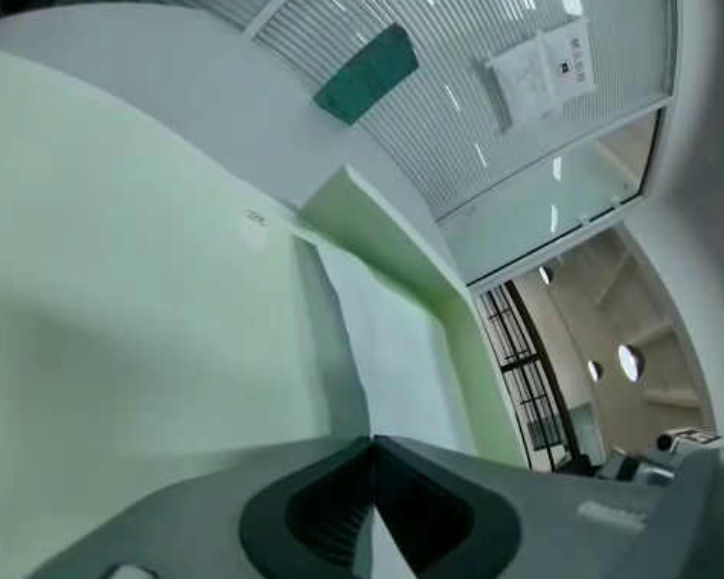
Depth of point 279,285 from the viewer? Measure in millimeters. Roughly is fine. About 133 mm
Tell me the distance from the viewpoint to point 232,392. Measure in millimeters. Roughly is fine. About 83 mm
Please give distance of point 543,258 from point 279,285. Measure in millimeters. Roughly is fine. About 2185 mm
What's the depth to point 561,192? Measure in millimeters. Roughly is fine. About 1221 mm
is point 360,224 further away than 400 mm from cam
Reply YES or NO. NO
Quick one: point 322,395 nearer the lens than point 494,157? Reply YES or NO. YES
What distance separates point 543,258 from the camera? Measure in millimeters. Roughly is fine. About 1635 mm
